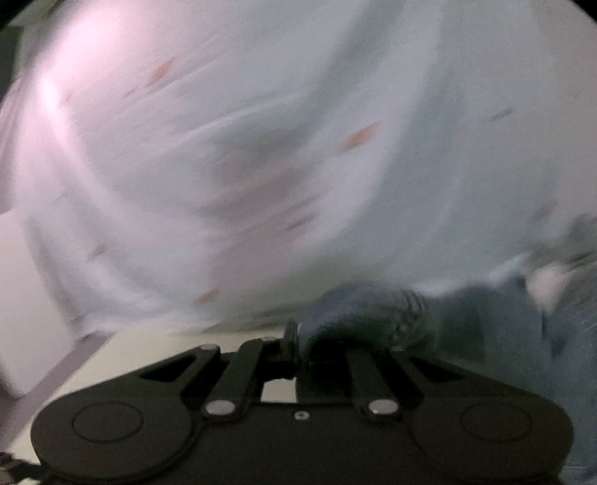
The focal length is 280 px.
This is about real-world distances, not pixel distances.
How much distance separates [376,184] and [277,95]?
0.244 meters

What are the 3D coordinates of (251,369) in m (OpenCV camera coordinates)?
(-0.016, 0.031, 0.074)

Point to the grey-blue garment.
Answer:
(366, 310)

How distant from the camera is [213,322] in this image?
66.8 centimetres

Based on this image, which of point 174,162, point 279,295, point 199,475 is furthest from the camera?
point 279,295

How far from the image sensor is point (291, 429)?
0.050 m

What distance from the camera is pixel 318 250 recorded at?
55.5cm

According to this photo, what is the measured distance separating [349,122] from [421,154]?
146mm

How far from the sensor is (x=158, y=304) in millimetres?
734

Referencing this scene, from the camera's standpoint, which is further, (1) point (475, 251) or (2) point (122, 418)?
(1) point (475, 251)

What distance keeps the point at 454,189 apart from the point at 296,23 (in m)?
0.433

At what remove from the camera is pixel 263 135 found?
0.478 meters

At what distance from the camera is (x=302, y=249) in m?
0.558

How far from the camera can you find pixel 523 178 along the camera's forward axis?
457 millimetres

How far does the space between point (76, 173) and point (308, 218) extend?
0.680 m

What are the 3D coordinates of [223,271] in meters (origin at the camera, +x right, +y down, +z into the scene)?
(-0.187, 0.028, 0.606)

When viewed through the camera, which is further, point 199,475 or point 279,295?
point 279,295

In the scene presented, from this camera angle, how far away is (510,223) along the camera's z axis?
505 mm
